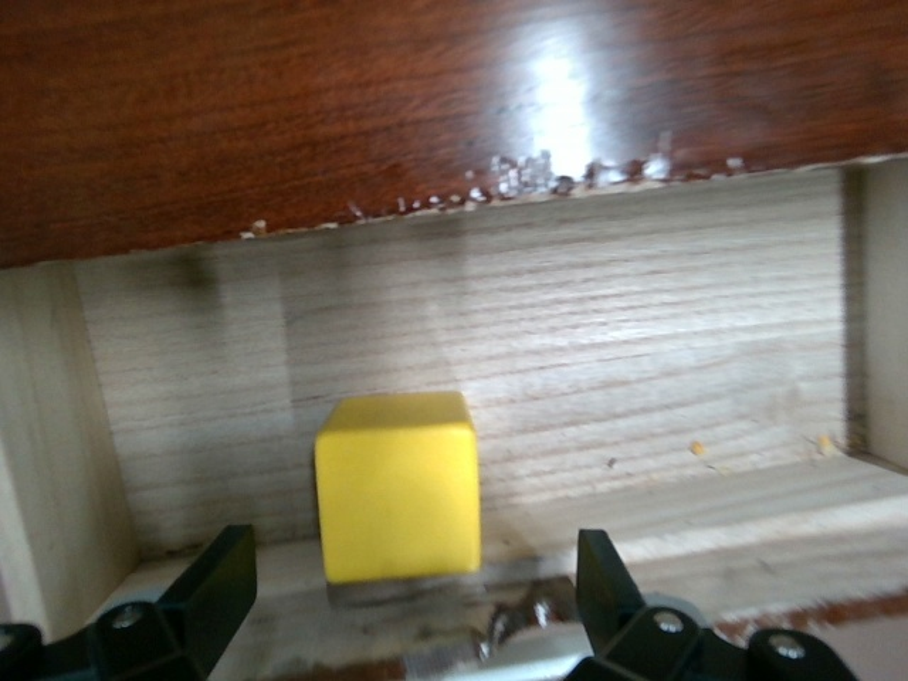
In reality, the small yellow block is 5cm wide.
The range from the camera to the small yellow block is 17cm.
